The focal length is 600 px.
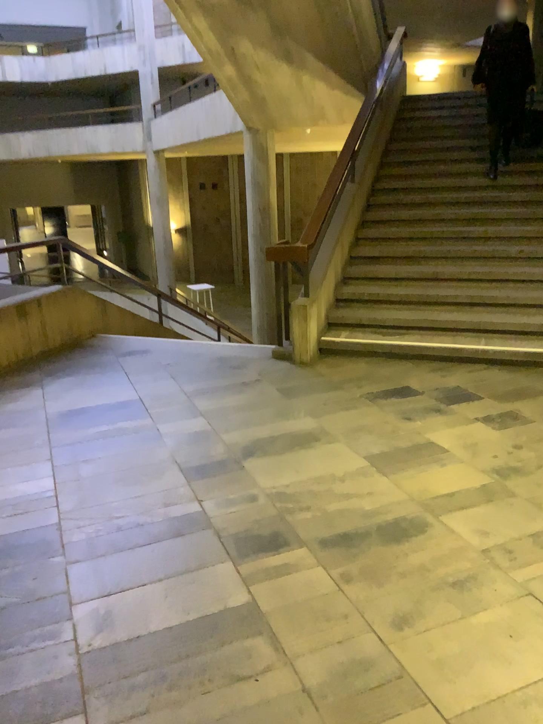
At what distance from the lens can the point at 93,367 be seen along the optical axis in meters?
4.73

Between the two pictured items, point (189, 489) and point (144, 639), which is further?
point (189, 489)

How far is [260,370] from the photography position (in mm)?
4543

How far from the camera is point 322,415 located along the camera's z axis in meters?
3.68

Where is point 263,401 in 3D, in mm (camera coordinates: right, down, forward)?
(-48, 312, 3932)

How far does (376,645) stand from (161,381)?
280 cm

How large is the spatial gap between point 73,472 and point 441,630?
6.34 feet

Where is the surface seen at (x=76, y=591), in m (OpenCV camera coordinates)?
(-0.71, 0.87, 2.19)

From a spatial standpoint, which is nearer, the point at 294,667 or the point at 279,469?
the point at 294,667

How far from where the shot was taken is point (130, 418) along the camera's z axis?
3.72m

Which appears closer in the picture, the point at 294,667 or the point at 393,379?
the point at 294,667

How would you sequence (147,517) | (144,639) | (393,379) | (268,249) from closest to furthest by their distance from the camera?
(144,639)
(147,517)
(393,379)
(268,249)

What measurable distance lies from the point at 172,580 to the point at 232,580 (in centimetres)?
22

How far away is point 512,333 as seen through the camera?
15.3 ft

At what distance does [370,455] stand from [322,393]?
956mm

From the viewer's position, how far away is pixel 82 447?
11.0 feet

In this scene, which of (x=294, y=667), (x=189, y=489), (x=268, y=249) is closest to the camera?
(x=294, y=667)

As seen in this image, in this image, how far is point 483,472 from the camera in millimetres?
2934

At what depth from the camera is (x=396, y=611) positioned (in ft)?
6.68

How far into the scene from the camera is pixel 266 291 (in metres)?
4.84

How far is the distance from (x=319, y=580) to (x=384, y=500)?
637 millimetres

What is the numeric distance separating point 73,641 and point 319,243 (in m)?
3.64

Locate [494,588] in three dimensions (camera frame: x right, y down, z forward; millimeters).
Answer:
(800, 834, 2133)
